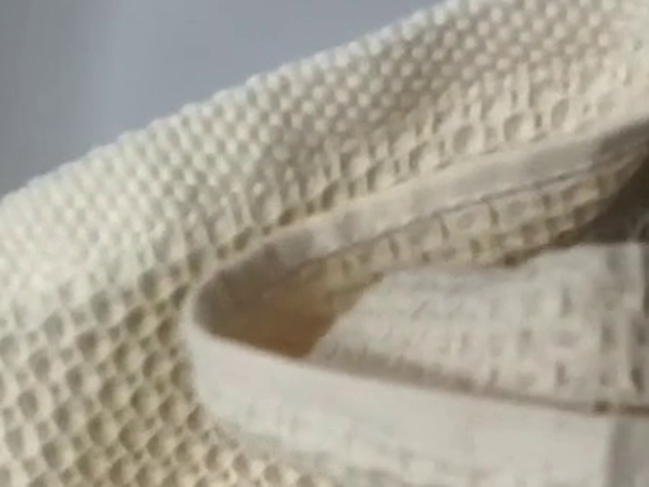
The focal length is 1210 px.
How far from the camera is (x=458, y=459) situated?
129 mm

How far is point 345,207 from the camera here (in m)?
0.158

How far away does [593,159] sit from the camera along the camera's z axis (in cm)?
16.0

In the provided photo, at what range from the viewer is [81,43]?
0.658 ft

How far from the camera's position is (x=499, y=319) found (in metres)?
0.140

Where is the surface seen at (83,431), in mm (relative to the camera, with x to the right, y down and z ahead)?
(-31, 24, 152)

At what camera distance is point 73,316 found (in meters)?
0.150

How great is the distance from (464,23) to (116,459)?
0.074 m

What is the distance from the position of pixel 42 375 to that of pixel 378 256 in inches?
1.79

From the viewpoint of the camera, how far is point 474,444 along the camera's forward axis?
129 millimetres

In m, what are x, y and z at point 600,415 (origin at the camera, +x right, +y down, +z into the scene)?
(0.030, 0.019, 0.130)

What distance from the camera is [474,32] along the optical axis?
0.165 metres

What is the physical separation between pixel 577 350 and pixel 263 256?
43mm

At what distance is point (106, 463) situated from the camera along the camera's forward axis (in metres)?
0.154

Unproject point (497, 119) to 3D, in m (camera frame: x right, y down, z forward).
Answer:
(0.023, -0.016, 0.164)

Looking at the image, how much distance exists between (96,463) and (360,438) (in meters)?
0.038
